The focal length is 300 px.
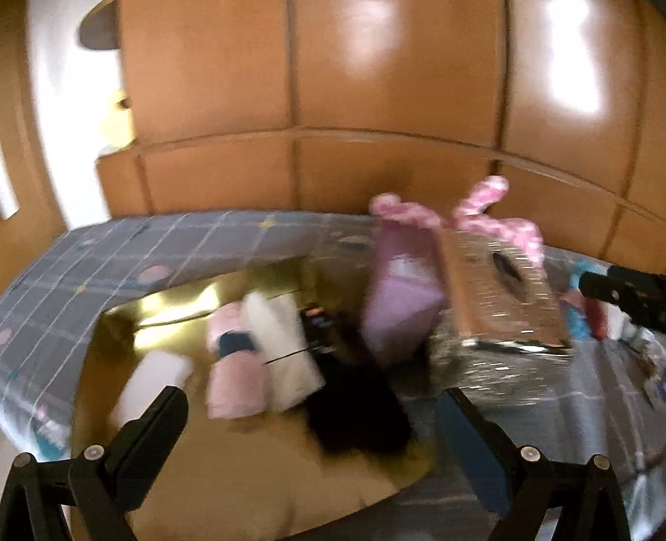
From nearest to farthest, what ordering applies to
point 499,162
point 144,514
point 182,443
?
1. point 144,514
2. point 182,443
3. point 499,162

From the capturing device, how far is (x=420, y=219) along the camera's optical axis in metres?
0.35

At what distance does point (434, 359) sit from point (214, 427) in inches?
8.30

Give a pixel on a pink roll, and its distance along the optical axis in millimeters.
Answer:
[237, 375], 233 millimeters

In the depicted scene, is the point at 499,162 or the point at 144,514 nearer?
the point at 144,514

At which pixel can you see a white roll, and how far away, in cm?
(288, 351), 24.8 cm

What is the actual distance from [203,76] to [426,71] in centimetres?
41.7

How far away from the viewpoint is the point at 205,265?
17.34 inches

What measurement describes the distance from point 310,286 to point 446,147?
1.229 ft

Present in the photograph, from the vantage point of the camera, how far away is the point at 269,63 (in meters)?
0.44

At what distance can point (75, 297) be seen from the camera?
382mm

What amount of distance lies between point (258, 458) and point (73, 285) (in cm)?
50.2

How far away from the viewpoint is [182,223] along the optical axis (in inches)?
22.50

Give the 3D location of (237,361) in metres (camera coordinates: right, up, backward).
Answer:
(-0.083, -0.080, -0.243)

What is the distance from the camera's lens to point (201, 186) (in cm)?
60.8

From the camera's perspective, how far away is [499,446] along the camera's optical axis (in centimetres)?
6.5

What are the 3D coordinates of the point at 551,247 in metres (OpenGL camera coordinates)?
(0.481, 0.064, -0.526)

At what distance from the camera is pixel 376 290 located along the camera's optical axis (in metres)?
0.26

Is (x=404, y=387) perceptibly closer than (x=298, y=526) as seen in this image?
No
